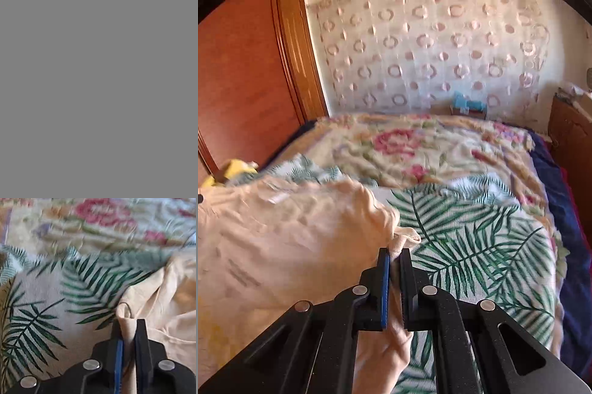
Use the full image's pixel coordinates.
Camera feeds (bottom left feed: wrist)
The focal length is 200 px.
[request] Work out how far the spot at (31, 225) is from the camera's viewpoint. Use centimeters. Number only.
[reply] 73.3
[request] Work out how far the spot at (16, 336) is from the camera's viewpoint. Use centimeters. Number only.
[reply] 18.2
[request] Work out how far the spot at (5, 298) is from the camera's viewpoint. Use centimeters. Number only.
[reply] 22.7
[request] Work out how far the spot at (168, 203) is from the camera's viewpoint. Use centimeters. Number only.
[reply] 89.2
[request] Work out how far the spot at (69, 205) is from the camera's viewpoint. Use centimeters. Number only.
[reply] 86.2
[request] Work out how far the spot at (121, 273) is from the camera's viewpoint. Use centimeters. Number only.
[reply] 23.2
